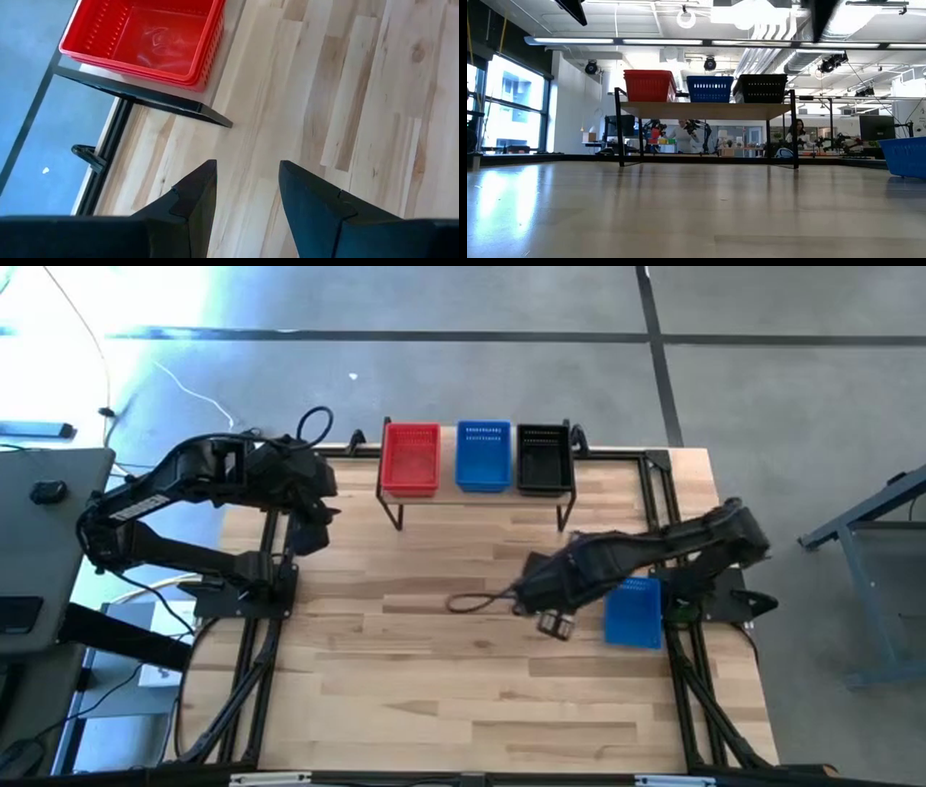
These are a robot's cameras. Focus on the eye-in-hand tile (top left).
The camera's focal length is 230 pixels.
The distance separating the point at 13,62 and the red baskets located at 144,36 is roughly 2.041 m.
As far as I can tell, the point at 20,60 is 1.661 m from the camera.
In camera coordinates, the red baskets located at 144,36 have a depth of 0.301 m.
Of the point at 220,166 and the point at 92,129, the lower depth value goes to the point at 220,166.
The point at 387,44 is at a depth of 0.402 m.
